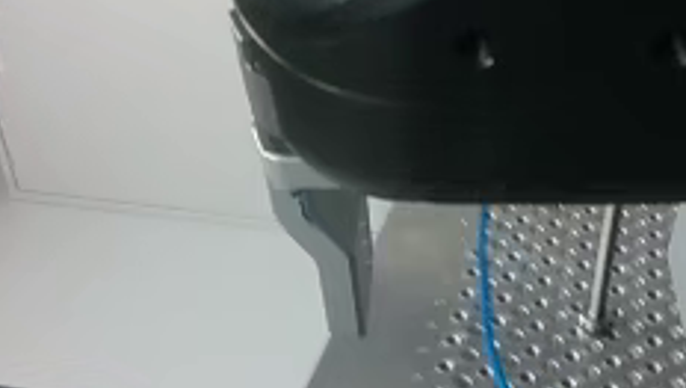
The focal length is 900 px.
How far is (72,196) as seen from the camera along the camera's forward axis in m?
1.888

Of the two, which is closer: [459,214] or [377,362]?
[377,362]

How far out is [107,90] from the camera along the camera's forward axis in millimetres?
1727

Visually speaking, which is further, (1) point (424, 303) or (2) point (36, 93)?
(2) point (36, 93)

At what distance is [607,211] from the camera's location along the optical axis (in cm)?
41.8

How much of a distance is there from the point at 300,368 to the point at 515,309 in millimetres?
1038

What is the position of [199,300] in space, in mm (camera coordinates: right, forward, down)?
(-252, 1629, 190)

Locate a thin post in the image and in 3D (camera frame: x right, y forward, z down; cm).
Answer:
[604,268], at (12.9, 43.3, 3.6)

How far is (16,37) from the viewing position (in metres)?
1.721

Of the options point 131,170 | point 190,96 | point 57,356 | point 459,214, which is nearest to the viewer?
point 459,214

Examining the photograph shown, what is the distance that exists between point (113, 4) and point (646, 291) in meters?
1.336

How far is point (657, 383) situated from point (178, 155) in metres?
1.435

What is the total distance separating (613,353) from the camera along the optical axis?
1.414 ft

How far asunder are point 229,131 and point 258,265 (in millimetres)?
251

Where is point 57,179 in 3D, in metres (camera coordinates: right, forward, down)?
(-0.558, 1.871, -0.026)

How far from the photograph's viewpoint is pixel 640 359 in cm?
42.7

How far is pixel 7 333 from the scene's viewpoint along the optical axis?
1589 mm

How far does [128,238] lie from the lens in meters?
1.802
